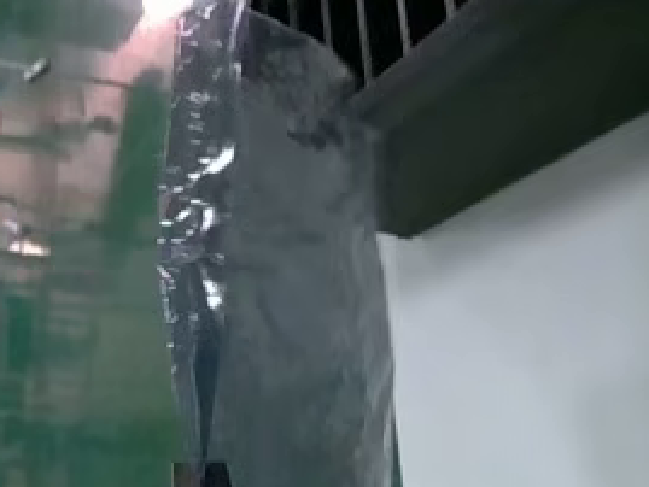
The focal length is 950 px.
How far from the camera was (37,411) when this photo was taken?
4.458 metres

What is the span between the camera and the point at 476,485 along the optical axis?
2.076ft

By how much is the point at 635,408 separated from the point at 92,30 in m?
4.112

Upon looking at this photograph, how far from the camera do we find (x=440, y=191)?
62.7 centimetres

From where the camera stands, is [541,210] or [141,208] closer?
[541,210]

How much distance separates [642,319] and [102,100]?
3777 mm

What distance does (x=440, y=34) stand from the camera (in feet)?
1.542

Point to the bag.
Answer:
[278, 276]

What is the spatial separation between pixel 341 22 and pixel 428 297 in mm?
213

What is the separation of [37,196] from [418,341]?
4.535 meters

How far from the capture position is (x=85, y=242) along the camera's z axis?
13.424 ft

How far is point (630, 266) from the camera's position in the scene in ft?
1.801

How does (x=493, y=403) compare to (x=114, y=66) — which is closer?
(x=493, y=403)

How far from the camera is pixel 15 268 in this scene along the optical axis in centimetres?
513.7

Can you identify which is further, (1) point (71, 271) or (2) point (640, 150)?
(1) point (71, 271)

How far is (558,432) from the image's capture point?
0.581 m

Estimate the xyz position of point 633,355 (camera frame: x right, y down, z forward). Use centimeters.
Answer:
(16.1, 5.8, 54.3)

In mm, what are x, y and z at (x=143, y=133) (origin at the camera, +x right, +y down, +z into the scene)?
(-688, -417, 3549)
